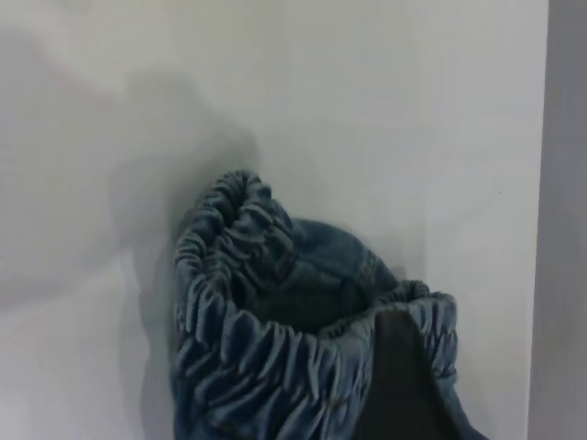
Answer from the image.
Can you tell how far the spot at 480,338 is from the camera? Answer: Roughly 16.7 inches from the viewpoint.
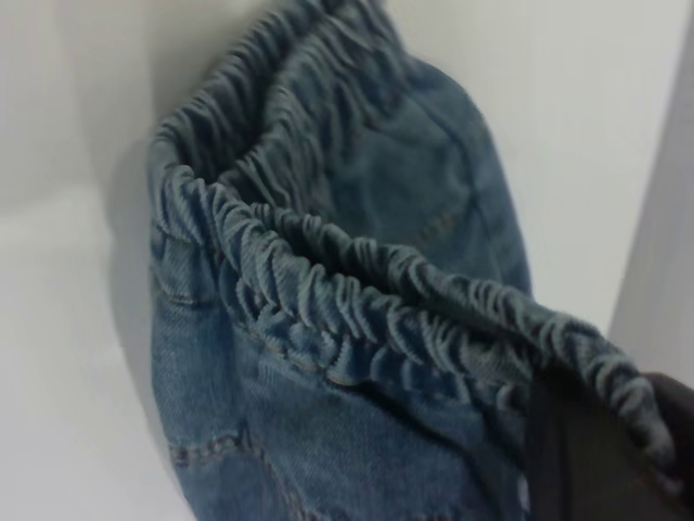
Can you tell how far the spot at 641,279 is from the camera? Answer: Roughly 22.5 inches from the viewpoint.
